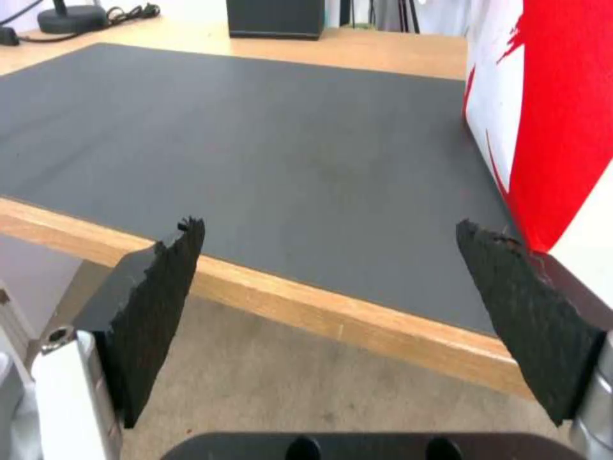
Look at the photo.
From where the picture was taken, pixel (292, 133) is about 37.1 centimeters away.
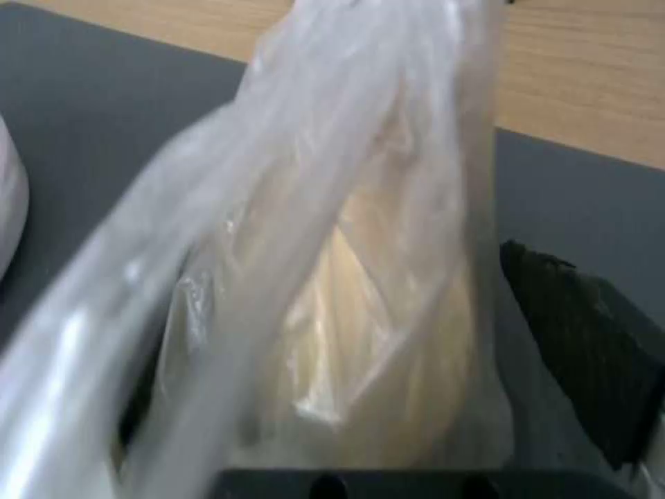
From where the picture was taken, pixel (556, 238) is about 14.2 centimeters away.
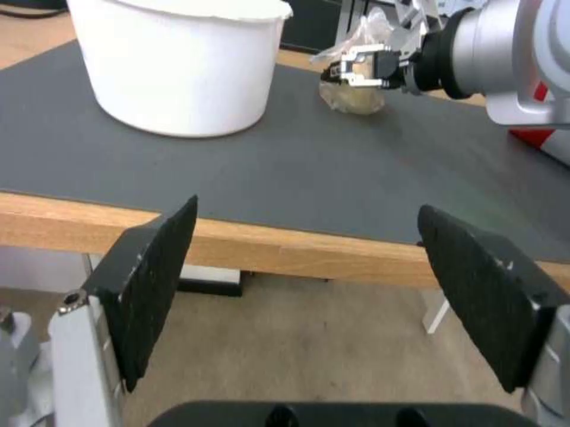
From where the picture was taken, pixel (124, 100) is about 25.8 centimeters away.
